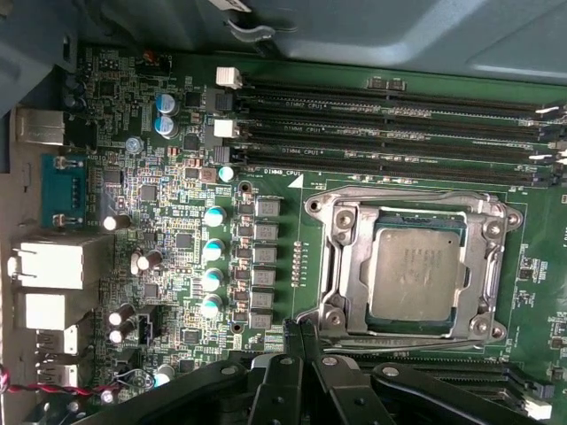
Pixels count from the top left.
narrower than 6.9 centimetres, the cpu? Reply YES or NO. YES
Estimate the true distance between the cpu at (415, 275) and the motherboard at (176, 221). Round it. 11 centimetres
